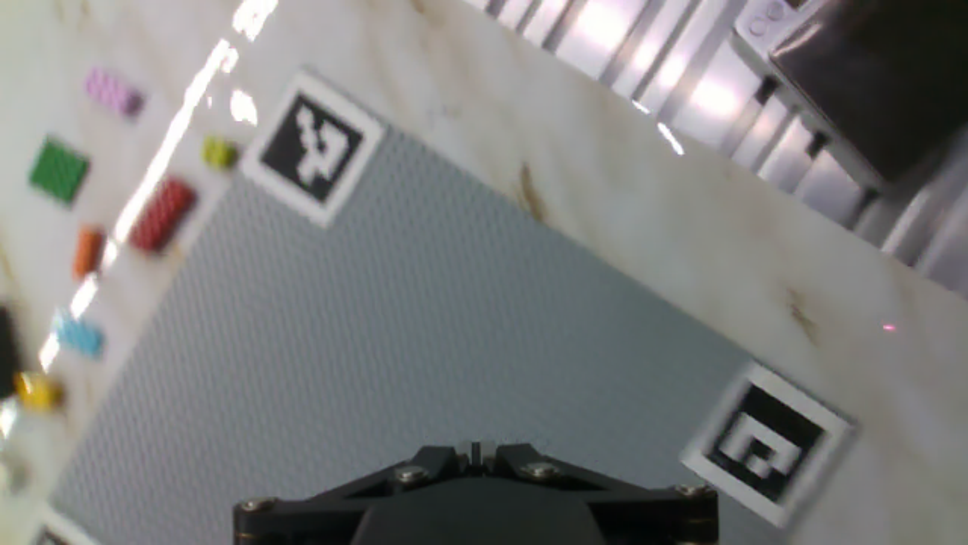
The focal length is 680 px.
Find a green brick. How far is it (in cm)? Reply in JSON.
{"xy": [58, 173], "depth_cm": 43.1}
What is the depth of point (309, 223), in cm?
41.6
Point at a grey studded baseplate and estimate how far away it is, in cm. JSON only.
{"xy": [401, 330], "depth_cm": 41.0}
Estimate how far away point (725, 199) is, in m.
0.394
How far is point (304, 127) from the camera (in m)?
0.416
